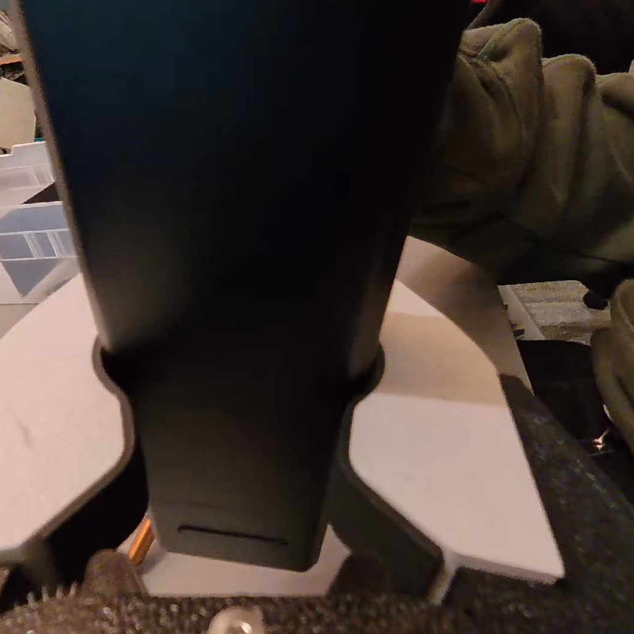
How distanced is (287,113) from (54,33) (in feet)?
0.091

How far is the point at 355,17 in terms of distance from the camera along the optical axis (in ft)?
0.167

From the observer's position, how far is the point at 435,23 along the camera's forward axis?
5.2cm

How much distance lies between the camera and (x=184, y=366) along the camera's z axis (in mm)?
83

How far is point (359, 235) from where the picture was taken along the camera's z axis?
68 mm

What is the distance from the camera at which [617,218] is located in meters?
0.329

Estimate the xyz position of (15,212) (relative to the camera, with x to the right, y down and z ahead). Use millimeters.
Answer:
(-242, -85, 346)

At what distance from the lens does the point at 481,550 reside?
66 millimetres

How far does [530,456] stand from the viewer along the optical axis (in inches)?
3.14

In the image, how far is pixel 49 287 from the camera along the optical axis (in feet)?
1.325

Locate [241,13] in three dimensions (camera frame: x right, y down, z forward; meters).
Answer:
(-0.009, -0.032, 0.050)

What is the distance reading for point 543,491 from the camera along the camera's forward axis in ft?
0.245

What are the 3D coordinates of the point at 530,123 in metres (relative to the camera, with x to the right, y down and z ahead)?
(0.112, -0.107, 0.286)
